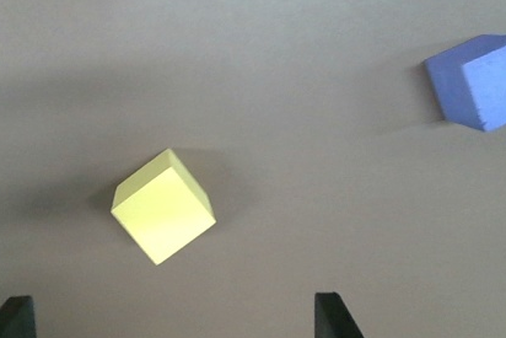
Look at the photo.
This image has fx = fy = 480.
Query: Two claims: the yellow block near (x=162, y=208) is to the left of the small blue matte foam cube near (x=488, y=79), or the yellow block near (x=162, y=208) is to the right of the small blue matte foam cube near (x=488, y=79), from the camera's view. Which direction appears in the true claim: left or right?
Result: Left
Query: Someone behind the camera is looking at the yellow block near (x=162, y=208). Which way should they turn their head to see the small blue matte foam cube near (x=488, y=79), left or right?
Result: Right
